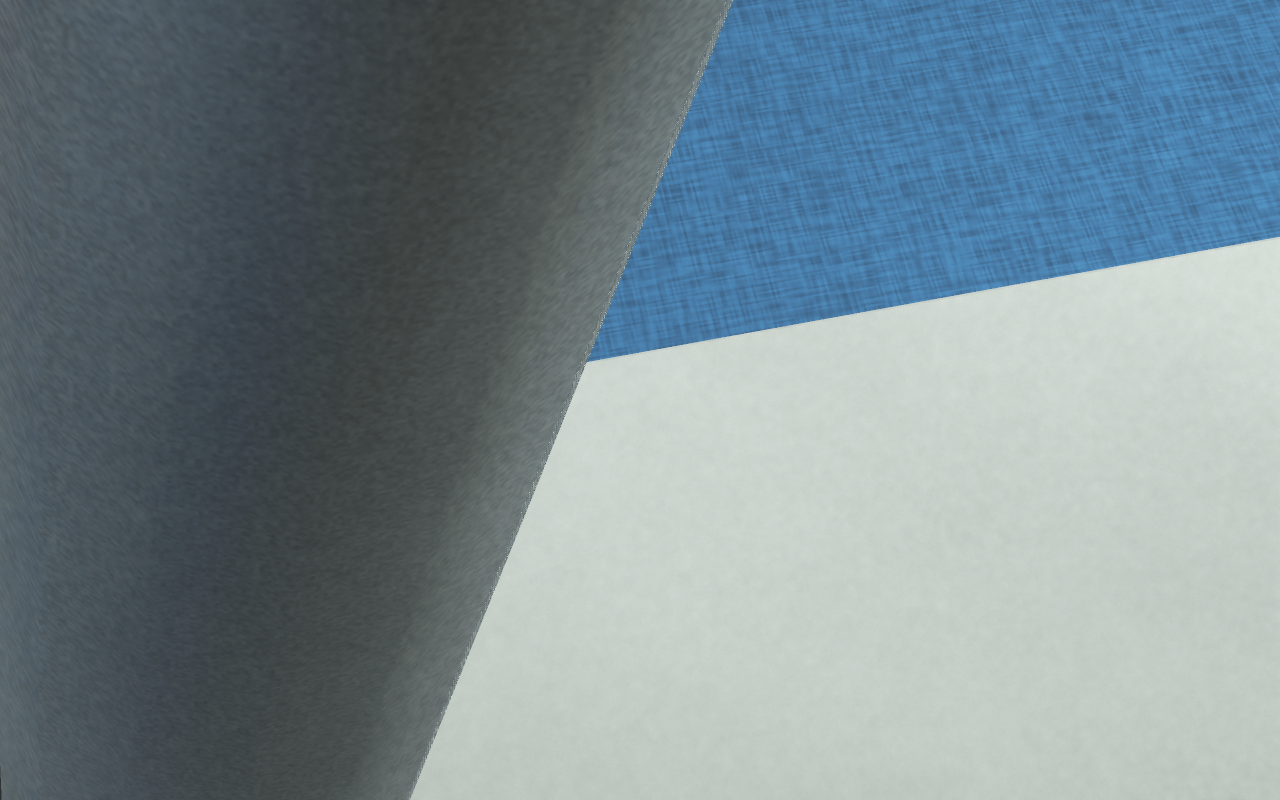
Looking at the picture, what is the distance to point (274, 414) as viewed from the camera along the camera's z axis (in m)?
0.193

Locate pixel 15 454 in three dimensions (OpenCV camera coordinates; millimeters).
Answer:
(-71, 6, 228)

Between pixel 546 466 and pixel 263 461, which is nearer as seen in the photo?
pixel 263 461

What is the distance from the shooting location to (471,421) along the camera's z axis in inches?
7.94

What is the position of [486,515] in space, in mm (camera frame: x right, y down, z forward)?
(-18, 13, 230)

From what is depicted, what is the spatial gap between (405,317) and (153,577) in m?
0.060

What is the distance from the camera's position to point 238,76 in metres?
0.154

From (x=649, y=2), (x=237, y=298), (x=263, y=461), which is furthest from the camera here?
(x=263, y=461)

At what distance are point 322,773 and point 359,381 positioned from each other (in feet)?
0.333

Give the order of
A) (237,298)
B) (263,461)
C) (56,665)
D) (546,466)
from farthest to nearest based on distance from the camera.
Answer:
(546,466) > (56,665) > (263,461) > (237,298)

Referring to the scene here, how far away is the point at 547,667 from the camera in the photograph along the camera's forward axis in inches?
23.02

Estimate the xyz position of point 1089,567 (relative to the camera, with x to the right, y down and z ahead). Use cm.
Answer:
(13.4, 5.0, 60.0)

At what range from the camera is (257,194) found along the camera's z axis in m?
0.166

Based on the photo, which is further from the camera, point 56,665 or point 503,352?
point 56,665

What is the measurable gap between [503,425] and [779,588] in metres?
0.395

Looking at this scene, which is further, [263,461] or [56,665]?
[56,665]

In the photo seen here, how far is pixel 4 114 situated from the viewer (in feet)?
0.593

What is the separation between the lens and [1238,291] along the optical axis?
2.133 feet

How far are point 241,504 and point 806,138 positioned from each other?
1669mm

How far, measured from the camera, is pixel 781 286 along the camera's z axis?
5.788ft

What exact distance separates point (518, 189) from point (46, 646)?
11.8cm

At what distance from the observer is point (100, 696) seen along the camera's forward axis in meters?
0.256

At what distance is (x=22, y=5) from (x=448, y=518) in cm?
7.7
